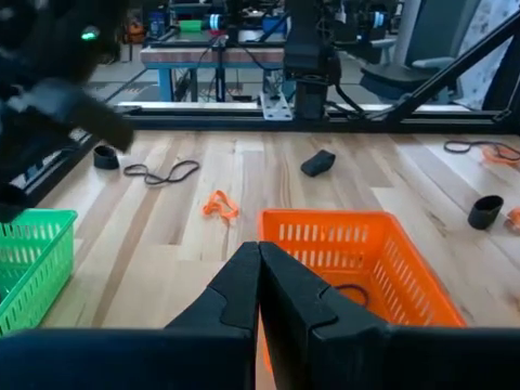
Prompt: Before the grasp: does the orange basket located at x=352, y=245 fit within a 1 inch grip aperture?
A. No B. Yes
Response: A

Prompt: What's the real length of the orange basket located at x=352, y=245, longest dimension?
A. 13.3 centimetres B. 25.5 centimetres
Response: A

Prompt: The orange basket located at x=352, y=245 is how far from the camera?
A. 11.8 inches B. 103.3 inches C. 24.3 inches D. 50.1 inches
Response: A

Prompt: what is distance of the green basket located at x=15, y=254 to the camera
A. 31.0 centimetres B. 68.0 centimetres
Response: A

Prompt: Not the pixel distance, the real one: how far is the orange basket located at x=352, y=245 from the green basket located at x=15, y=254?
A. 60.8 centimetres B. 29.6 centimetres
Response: B

